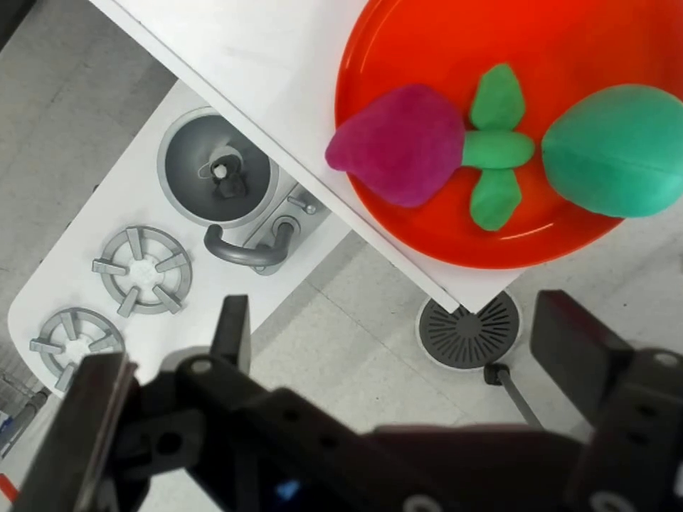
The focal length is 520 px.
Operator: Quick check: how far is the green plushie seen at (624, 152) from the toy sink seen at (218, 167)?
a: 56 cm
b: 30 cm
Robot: a
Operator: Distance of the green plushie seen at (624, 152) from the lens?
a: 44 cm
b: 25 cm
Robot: b
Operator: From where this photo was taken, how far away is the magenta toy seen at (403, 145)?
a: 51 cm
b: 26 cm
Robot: b
